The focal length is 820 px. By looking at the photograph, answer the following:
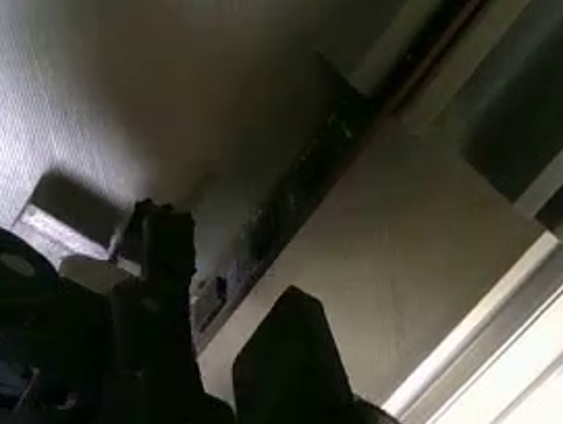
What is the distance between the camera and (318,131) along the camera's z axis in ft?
0.51

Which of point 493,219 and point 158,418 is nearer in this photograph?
point 158,418

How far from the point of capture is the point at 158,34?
14.7 centimetres

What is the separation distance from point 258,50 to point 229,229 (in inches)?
1.34

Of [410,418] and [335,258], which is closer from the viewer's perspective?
[335,258]

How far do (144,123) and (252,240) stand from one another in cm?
3.0

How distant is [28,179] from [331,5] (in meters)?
0.06

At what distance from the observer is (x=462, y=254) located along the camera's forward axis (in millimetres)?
170

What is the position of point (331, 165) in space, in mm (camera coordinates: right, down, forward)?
(8, -8, 147)

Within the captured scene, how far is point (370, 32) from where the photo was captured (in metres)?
0.14

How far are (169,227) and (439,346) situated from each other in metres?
0.08

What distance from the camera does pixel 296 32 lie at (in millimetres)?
150

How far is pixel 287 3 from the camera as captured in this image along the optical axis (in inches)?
5.84

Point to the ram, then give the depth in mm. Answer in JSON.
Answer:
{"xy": [300, 181], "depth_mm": 155}

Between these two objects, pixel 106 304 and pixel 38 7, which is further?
pixel 38 7

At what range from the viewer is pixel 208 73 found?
0.15 meters

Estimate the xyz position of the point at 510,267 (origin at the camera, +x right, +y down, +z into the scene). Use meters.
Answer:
(0.046, 0.012, 0.174)

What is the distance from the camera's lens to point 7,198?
6.04 inches
